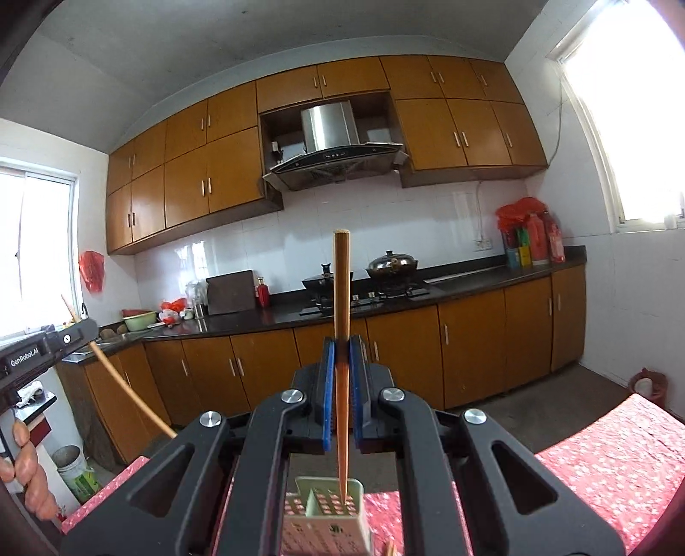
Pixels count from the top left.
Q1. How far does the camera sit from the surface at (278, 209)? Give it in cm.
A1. 187 cm.

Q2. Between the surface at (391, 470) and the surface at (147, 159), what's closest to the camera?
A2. The surface at (391, 470).

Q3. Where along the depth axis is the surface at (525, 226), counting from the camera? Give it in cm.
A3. 152 cm.

